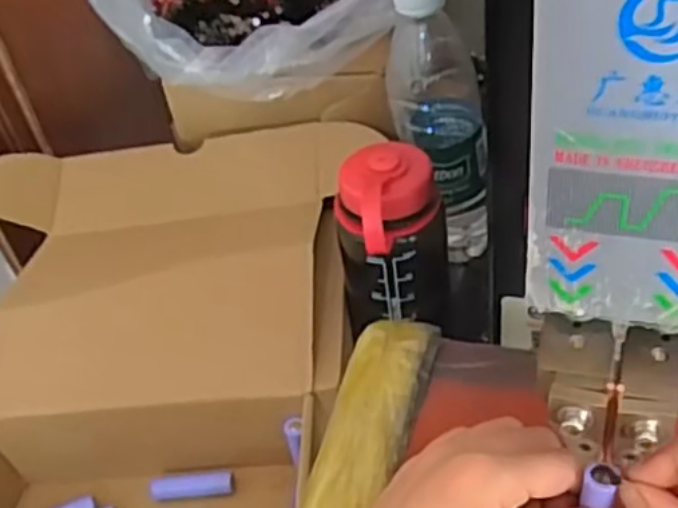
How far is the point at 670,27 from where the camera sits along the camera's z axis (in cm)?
20.1

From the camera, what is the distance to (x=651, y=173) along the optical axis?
0.23m

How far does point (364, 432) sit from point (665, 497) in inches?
5.95

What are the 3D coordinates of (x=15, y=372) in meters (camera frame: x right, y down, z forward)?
(-0.198, 0.075, 0.530)

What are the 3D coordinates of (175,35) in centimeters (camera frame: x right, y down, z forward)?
(-10.7, -14.8, 57.6)

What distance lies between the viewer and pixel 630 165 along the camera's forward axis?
0.23 m

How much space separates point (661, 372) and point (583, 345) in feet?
0.10

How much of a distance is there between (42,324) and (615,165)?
0.41 m

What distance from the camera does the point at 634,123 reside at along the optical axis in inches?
8.76

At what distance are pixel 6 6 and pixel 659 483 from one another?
63.8cm

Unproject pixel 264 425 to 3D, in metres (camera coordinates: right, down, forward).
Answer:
(-0.049, 0.120, 0.569)

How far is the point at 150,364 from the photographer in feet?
1.79

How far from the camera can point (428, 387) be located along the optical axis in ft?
1.36

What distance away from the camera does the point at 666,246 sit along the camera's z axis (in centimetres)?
24.8

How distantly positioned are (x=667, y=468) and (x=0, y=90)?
0.62 metres

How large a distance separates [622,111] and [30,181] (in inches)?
20.68

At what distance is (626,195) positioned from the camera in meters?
0.24

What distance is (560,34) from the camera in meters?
0.21
